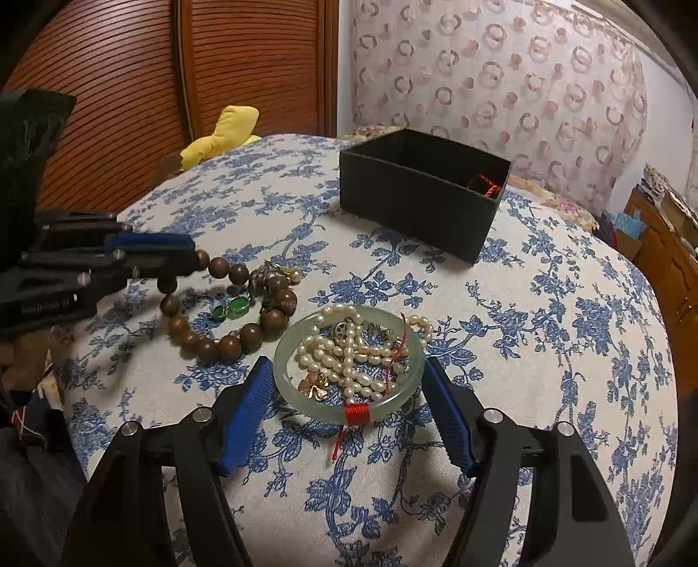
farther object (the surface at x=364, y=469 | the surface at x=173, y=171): the surface at x=173, y=171
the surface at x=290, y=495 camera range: 92 mm
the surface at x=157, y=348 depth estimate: 137 mm
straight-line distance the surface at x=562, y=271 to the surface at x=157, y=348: 331 mm
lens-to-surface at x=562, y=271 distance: 191 mm
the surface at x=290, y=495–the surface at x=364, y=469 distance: 35 mm
